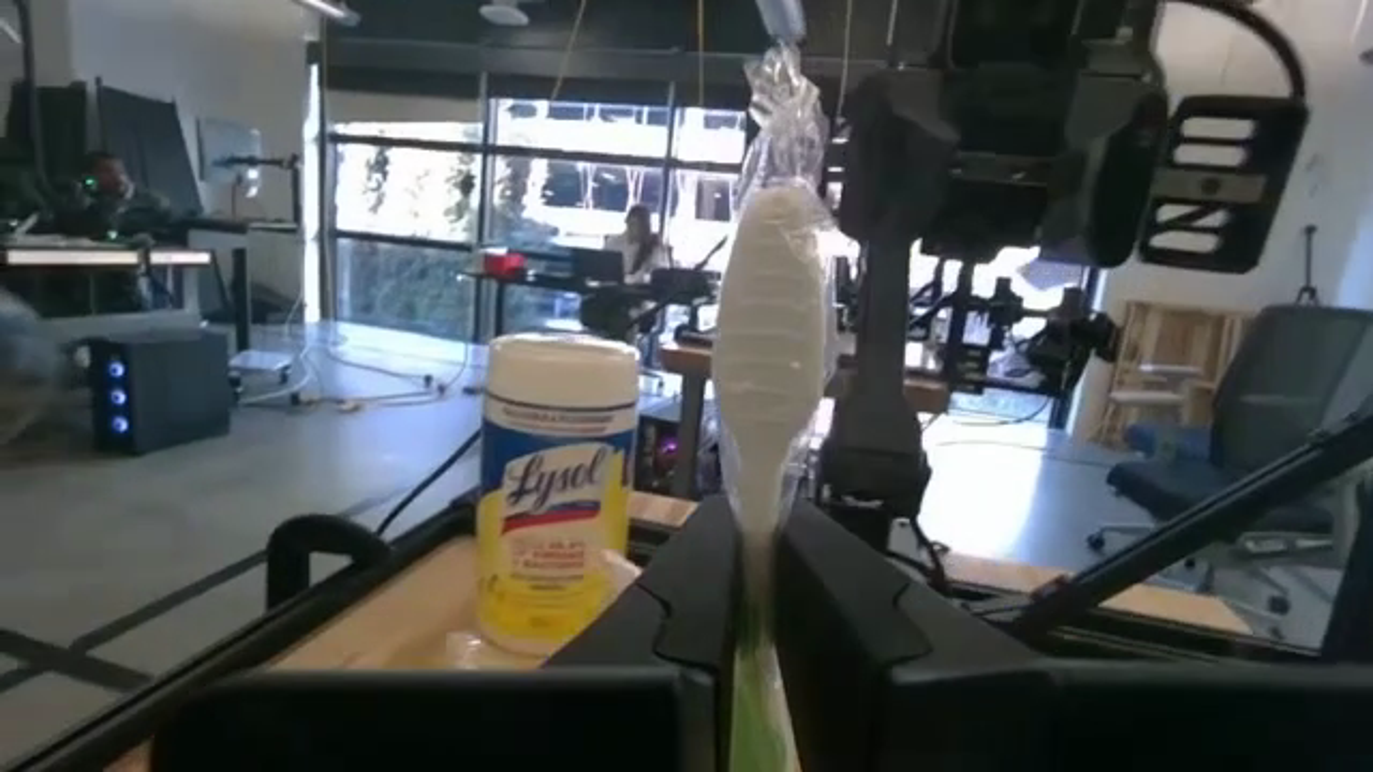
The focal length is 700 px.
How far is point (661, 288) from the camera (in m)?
3.98
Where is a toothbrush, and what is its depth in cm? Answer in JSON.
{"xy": [769, 344], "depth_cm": 9.0}
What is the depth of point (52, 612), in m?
1.84
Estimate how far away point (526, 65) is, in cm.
468.8
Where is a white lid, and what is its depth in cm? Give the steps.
Pixel: (560, 372)
Endpoints: (490, 366), (638, 374)
Apparent size = √((638 - 490)² + (374 - 366)²) = 148 px
Actual size ≈ 9.7 cm
Depth = focal length × actual size / apparent size = 700 × 9.7 / 148 = 45.9 cm
